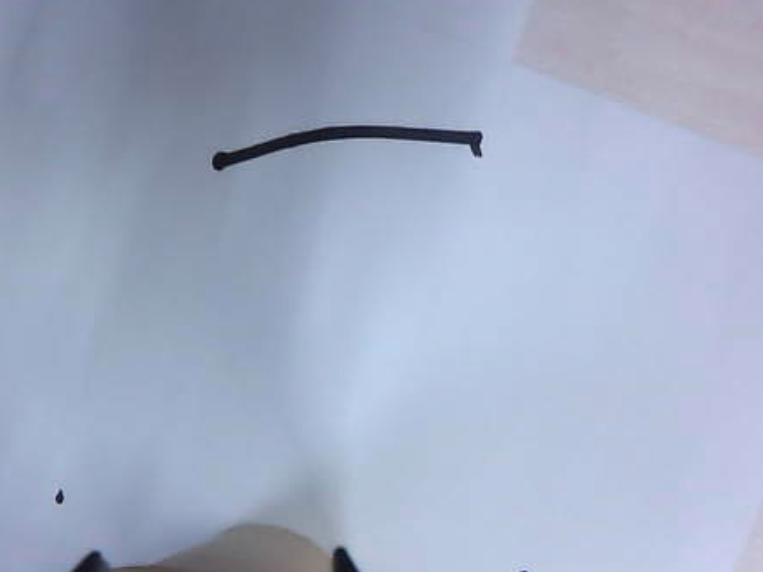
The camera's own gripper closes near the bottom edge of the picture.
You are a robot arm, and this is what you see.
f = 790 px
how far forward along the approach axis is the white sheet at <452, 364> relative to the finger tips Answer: 11.0 centimetres or so.
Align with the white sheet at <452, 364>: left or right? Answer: Hmm, right.
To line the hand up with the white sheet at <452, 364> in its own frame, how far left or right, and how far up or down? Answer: Go 5.0 centimetres right and 6.0 centimetres down.
